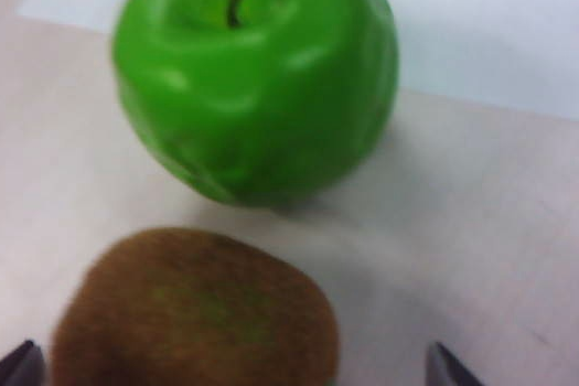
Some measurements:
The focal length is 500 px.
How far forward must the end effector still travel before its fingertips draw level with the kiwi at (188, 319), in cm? 1.2
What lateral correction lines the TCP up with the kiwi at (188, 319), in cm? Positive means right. -1.0
